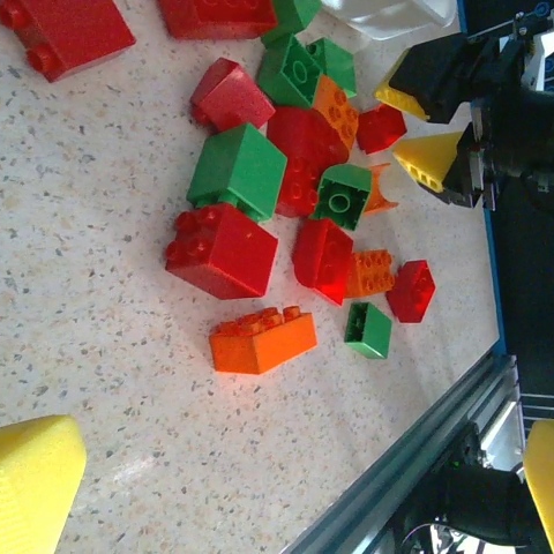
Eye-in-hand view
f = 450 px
Suppose the photo is turned upside down. Does the orange lego @ 254,343 end up nearer the top than the red lego @ 67,35?
Yes
For a vector drawn from the red lego @ 67,35 to the green lego @ 241,167 in image coordinates, does its horizontal component point right or left?
Right
Suppose the gripper picks items starting from the bottom of the frame and working up. Which of the green lego @ 241,167 or the orange lego @ 254,343 does it pick first?
The orange lego
Looking from the camera, on which side of the red lego @ 67,35 would you find the green lego @ 241,167, right or left?
Right
